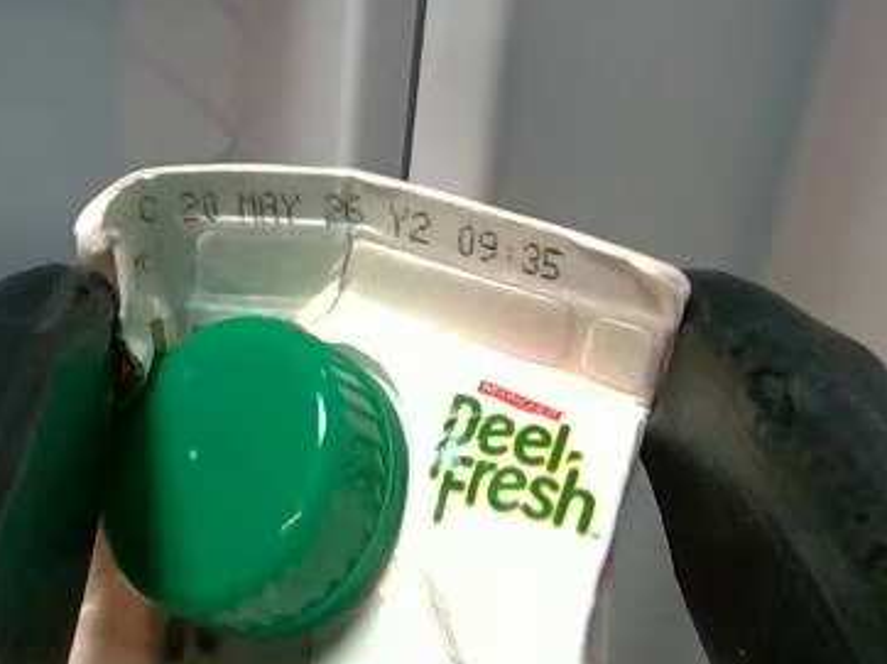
Looking at the picture, what's the actual width of the green cap at (251, 476)? I need it in cm.
2.7
So how far is the carton at (461, 520) from the green cap at (251, 476)? I need it in cm.
2.0
Find the depth of the green cap at (251, 476). I need it in cm.
8.5
From the camera, how far is the carton at (461, 520)? I need it in cm.
9.0
